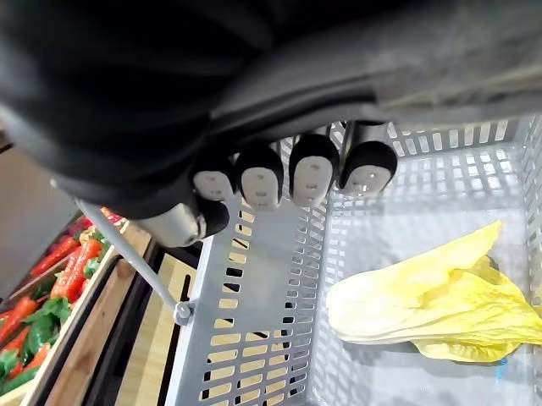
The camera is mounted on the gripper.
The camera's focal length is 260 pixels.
The scene depth at point (511,358) is 0.212 metres.
From where the picture was taken, point (338,118) is about 0.071 metres away.
The difference in camera distance, point (312,386) minus point (35,74), is 0.230 metres.
The 3D distance between point (312,386) and point (373,134) comes to 0.286 metres.
